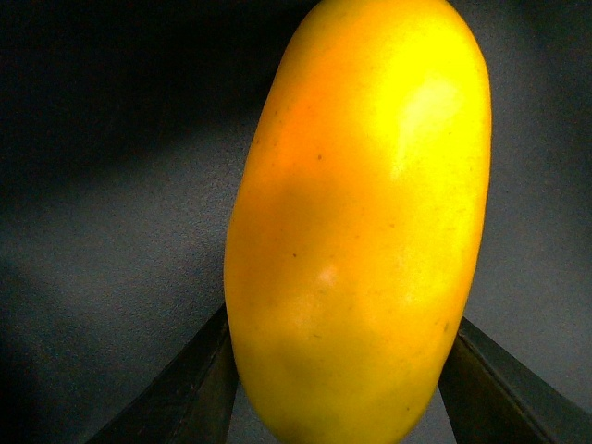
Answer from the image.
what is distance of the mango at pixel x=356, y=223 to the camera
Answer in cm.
6.2 cm.
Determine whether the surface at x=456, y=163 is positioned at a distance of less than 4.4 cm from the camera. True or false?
False.
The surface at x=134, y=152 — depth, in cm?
11.7 cm.
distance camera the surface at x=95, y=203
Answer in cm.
11.7 cm.
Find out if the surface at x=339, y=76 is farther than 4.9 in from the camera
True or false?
False.
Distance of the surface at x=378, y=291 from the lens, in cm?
6.3 cm.
